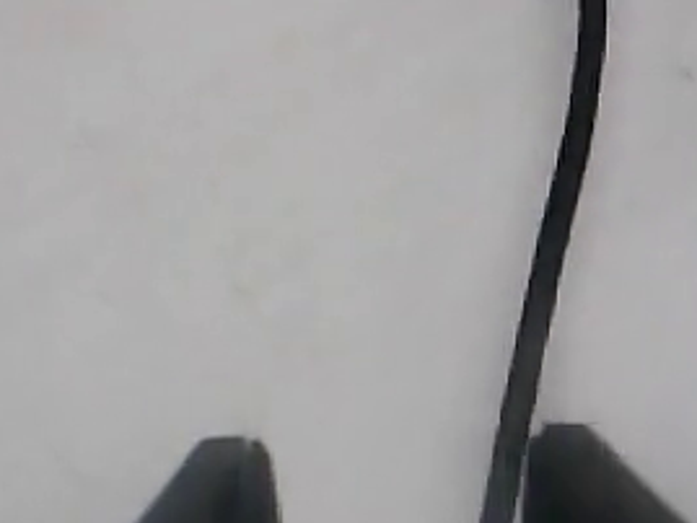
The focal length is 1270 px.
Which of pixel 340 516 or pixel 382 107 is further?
pixel 382 107

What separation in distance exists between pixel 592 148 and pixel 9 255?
137mm

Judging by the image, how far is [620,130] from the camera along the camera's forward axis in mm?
293

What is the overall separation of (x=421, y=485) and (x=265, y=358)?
0.146 feet

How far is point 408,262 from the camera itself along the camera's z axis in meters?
0.288

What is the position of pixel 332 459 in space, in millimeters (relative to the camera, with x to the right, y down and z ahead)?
(-3, 43, 277)

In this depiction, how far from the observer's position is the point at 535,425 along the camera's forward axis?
0.900ft

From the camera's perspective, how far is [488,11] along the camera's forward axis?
305 mm

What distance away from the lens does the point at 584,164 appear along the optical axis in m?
0.290

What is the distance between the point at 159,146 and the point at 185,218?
0.020 m

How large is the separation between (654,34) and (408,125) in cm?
6.2

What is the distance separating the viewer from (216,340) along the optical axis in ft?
0.941

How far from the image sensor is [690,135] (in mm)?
291

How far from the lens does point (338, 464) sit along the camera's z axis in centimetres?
27.6

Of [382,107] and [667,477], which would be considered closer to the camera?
[667,477]

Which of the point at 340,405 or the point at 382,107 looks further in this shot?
the point at 382,107

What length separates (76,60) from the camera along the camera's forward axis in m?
0.311

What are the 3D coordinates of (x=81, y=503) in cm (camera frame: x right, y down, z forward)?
(-5.7, 5.2, 27.8)

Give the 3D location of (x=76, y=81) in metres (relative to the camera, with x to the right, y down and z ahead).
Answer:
(-0.065, -0.043, 0.309)

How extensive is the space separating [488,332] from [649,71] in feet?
0.242

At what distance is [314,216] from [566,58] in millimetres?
70
